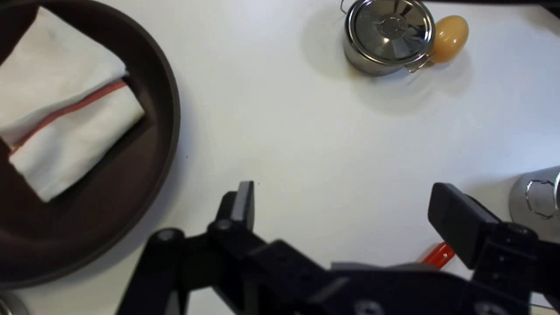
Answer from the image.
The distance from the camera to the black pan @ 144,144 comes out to 390 mm.
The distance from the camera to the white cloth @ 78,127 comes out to 367 mm.
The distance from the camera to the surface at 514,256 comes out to 93 mm.
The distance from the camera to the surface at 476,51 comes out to 413 mm.
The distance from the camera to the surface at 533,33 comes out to 419 mm.
